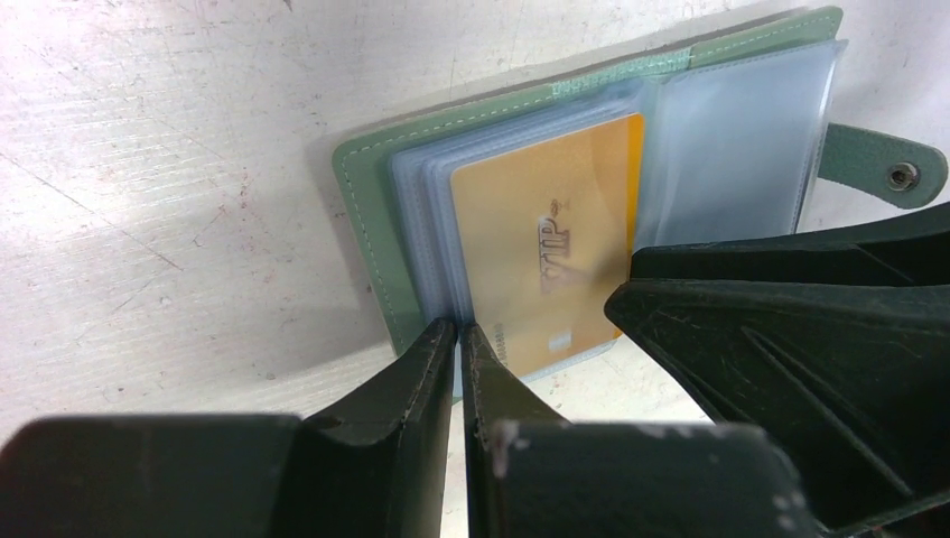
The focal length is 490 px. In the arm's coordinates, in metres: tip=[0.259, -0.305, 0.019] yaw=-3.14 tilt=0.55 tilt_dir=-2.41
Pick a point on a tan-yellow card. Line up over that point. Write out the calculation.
Tan-yellow card: pixel (546, 196)
Going straight down, the gripper lands at: (443, 312)
Offset right in the picture ~ 0.025 m
Offset up in the picture ~ 0.042 m
Picture right, in the arm's axes = (cos(yaw), sin(yaw)) = (cos(-3.14), sin(-3.14)) = (-1.000, -0.002)
Picture up, in the arm's axes = (-sin(yaw), cos(yaw)) = (0.002, -1.000)
Move = offset right * picture right + offset up * picture up = 0.025 * (-1.000, -0.002) + 0.042 * (0.002, -1.000) = (-0.025, -0.042) m
New position = tip + move = (0.259, -0.305) + (-0.025, -0.042) = (0.234, -0.347) m
Distance to move = sqrt((-0.025)**2 + (-0.042)**2) = 0.049 m
Lined up to begin with (within 0.02 m)? 0.049 >= 0.02, so no
